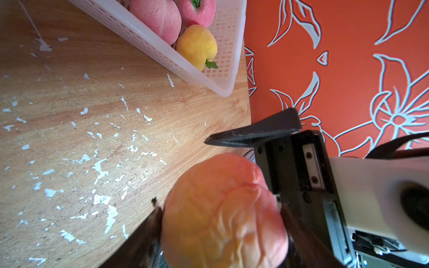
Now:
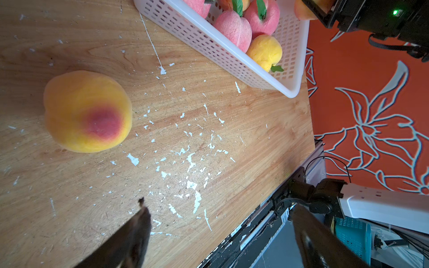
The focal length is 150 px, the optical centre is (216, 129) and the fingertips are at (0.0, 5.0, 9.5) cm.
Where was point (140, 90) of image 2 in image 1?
out of view
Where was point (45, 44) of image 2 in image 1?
out of view
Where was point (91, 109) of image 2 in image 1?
out of view
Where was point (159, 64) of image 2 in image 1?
[37, 35]
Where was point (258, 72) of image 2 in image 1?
[183, 66]
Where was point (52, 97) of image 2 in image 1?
out of view
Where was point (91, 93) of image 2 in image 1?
out of view
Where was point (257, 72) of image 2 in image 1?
[183, 66]
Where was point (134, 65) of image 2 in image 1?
out of view
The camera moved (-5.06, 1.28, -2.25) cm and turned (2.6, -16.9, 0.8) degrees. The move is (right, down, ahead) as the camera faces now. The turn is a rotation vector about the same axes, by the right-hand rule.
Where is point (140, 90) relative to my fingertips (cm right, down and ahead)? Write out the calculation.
Same point in image 1: out of view, so can't triangulate
Depth ≈ 22.8 cm
Right of the camera ≈ -11.6 cm
Down from the camera ≈ -5.5 cm
From the fingertips = (right, down, depth) - fingertips = (-11.6, -5.5, 22.8) - (0.0, 5.0, 9.5) = (-11.6, -10.5, 13.3) cm
Is that point where the fingertips would close? no
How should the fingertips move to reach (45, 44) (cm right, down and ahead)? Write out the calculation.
Same point in image 1: out of view, so can't triangulate
Depth ≈ 17.0 cm
Right of the camera ≈ -19.5 cm
Down from the camera ≈ -9.1 cm
From the fingertips = (right, down, depth) - fingertips = (-19.5, -9.1, 17.0) - (0.0, 5.0, 9.5) = (-19.5, -14.1, 7.5) cm
Is that point where the fingertips would close? no
